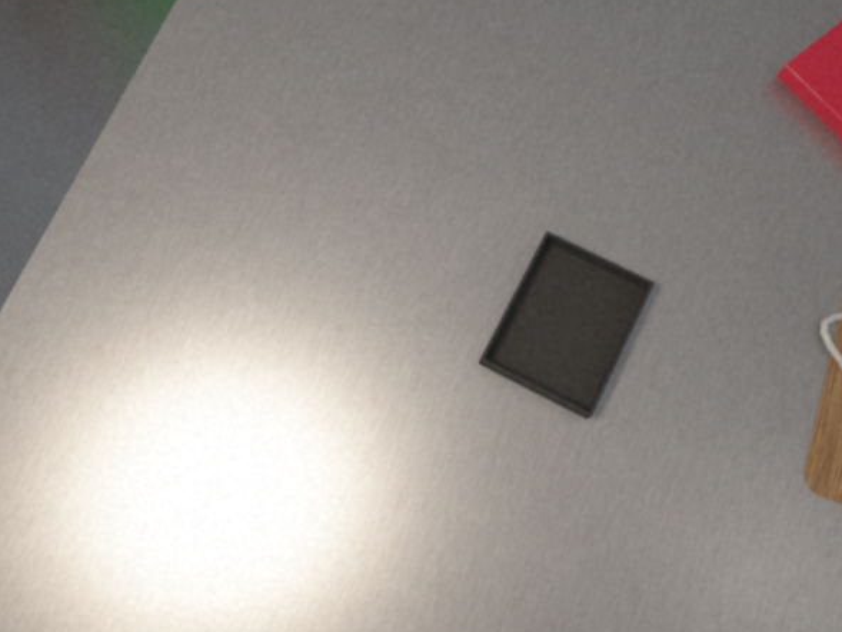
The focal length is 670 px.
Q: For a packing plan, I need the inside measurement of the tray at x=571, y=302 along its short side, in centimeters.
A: Roughly 6.9 cm.
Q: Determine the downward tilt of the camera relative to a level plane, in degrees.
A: Roughly 76 deg.
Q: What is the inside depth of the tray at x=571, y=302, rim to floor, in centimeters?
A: Roughly 1.3 cm.
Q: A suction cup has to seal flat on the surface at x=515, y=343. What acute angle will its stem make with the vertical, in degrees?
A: Roughly 0 deg.
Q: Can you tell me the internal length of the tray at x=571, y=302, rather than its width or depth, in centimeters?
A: Roughly 8.8 cm.
